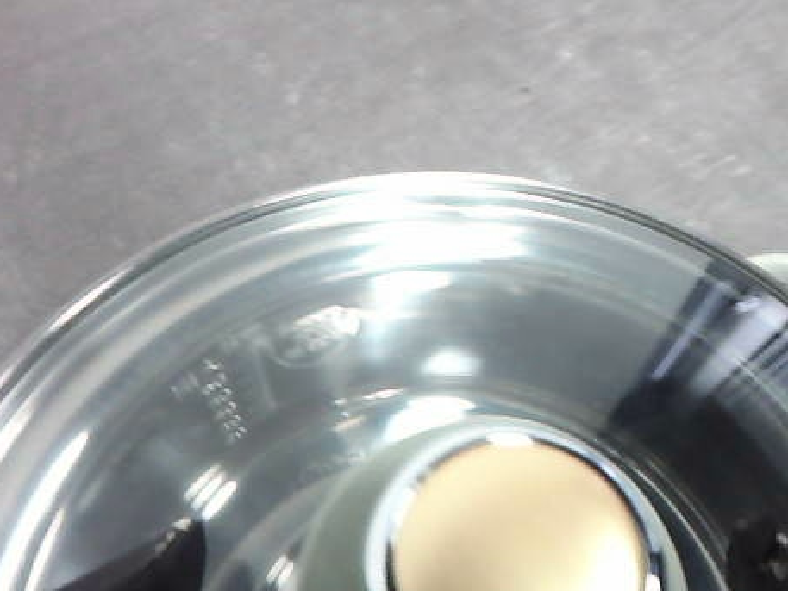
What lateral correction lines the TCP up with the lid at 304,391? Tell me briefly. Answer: For the lid at 304,391: 4.8cm left.
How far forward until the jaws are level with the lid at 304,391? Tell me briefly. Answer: Still 9.5cm.
